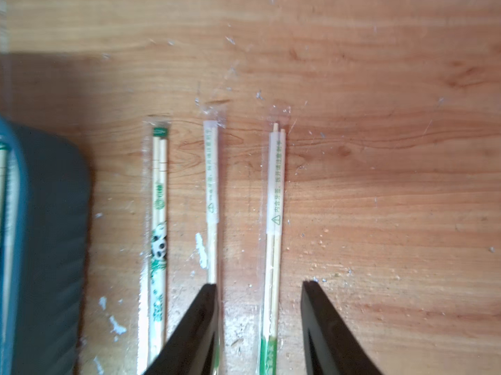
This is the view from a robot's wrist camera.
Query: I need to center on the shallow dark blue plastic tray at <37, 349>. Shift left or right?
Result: left
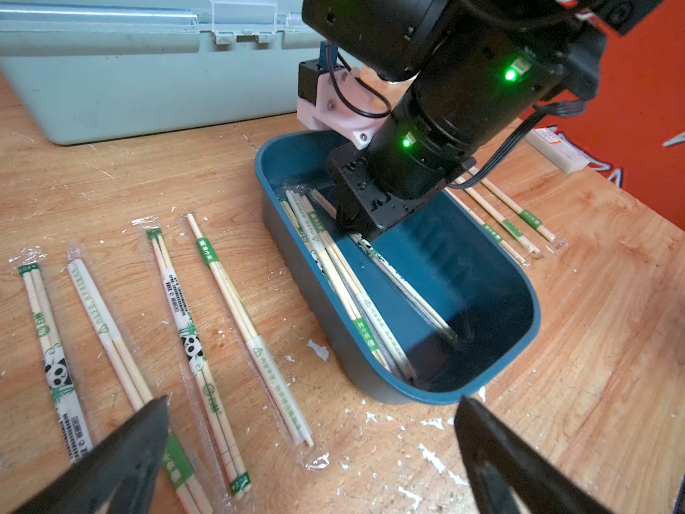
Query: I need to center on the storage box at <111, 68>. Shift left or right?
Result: left
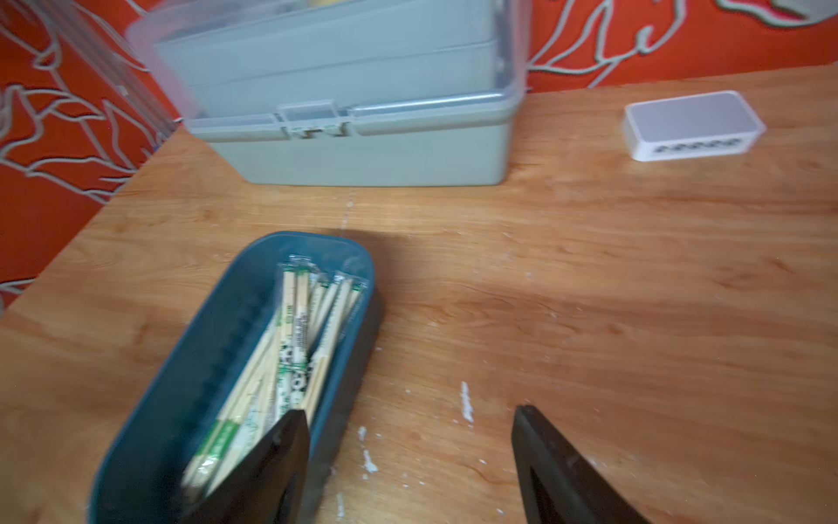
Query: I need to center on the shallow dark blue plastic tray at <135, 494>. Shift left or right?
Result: left
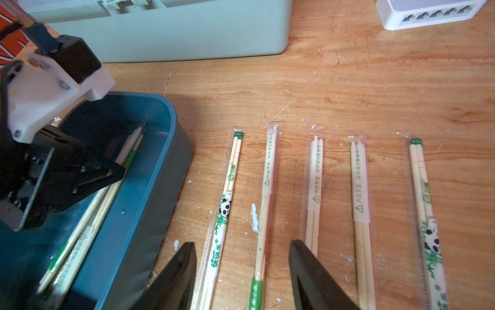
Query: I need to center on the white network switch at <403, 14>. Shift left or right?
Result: right
